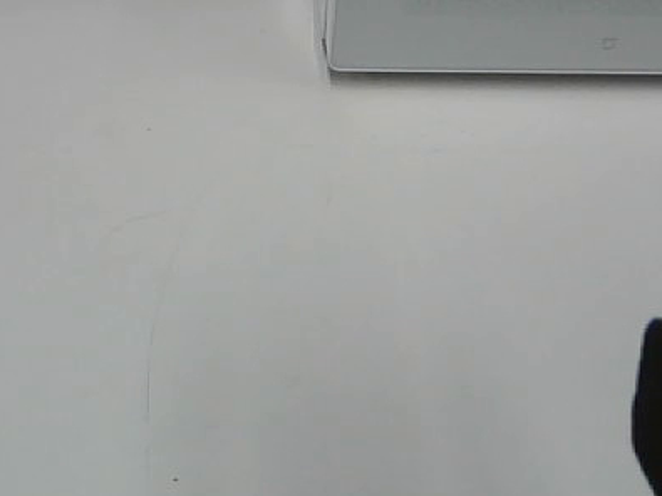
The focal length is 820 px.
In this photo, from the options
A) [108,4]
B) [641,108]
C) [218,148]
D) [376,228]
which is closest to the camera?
[376,228]

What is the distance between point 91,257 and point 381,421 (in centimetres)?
17.6

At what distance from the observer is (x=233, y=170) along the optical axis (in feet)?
1.595

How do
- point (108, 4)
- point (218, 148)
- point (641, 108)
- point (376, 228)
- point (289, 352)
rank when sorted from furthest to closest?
point (108, 4)
point (641, 108)
point (218, 148)
point (376, 228)
point (289, 352)

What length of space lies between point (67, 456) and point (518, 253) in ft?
0.827

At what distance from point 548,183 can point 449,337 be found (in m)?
0.128

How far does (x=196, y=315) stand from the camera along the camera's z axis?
42.2cm

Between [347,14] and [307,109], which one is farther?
[307,109]

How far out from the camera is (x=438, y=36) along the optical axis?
0.504m

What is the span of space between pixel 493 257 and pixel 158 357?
0.187 metres

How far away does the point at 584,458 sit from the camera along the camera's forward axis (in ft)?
1.271

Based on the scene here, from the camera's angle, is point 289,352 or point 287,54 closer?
point 289,352

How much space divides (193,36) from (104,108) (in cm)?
9.0

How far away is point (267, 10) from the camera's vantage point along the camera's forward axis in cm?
58.4

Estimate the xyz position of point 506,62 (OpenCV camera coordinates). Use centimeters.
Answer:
(11.2, -11.8, 52.6)

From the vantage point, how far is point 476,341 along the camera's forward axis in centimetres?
42.2

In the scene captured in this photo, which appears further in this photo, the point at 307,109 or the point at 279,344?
the point at 307,109

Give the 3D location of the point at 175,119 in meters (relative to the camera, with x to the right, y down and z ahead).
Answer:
(-0.097, -0.080, 0.509)

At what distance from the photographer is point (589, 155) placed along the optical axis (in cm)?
50.9

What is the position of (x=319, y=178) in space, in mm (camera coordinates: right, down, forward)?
(-7, -41, 486)

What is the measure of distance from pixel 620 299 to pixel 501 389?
0.089 meters

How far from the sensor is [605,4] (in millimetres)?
494

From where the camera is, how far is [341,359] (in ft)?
1.349
